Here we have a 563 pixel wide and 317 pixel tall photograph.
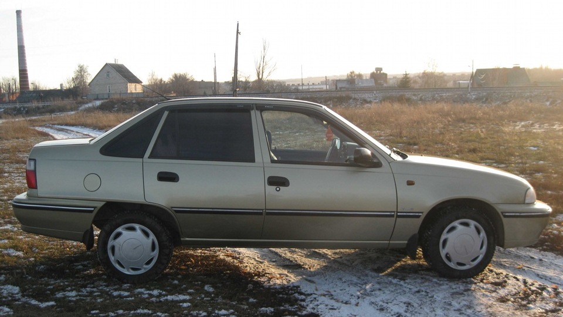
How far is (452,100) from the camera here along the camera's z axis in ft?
129

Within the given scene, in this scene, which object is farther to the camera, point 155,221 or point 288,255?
point 288,255

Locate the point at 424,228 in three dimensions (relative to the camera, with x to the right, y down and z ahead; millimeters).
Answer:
(1403, 680, 4660)

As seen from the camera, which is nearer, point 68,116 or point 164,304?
point 164,304

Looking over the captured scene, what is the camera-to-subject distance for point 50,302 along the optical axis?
13.3ft

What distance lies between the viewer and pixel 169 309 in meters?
3.90

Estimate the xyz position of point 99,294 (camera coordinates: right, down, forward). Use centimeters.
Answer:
(-161, 120, 422)

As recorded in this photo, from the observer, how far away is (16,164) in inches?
496

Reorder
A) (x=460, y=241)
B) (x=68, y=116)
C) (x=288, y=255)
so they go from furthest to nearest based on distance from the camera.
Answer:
(x=68, y=116) → (x=288, y=255) → (x=460, y=241)

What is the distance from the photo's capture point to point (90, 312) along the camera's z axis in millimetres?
3842

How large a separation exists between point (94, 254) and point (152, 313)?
1.94 m

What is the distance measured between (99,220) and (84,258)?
0.92 meters

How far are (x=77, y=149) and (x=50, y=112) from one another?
54443 millimetres

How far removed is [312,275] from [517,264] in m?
2.22

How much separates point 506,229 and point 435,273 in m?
0.81

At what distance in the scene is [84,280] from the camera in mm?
4586

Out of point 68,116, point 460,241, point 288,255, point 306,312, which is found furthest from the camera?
point 68,116

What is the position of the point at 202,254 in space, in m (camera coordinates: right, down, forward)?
(-0.90, 1.09, 5.43)

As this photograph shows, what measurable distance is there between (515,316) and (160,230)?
124 inches

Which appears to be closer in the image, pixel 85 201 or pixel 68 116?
pixel 85 201

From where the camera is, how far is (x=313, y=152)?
5027 millimetres

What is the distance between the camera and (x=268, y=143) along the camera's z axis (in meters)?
4.66

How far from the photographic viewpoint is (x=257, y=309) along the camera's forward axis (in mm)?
3906
